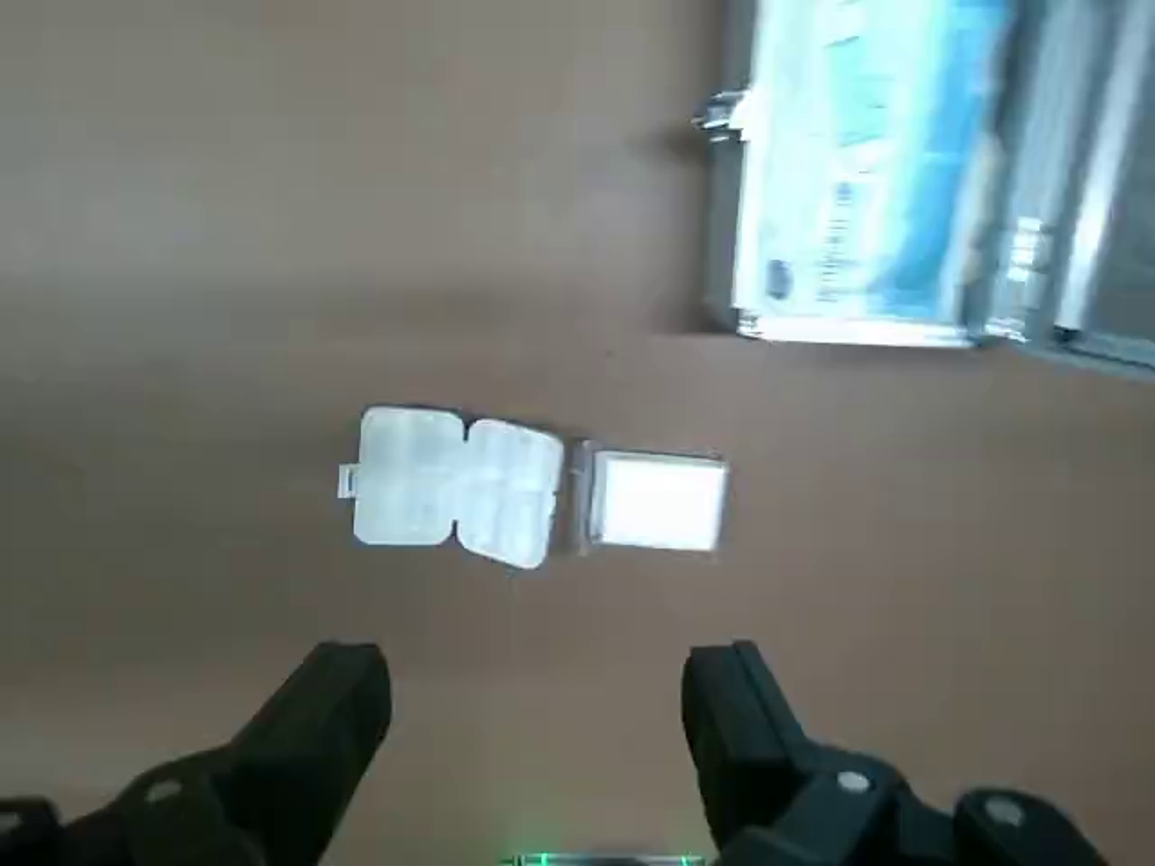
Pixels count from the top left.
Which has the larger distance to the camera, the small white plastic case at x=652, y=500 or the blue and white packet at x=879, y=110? the small white plastic case
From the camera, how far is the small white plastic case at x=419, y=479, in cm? 53.7 cm
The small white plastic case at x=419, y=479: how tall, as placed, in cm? 2.5 cm
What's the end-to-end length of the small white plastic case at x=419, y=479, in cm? 16.8 cm
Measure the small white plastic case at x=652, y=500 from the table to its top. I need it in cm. 2.4 cm
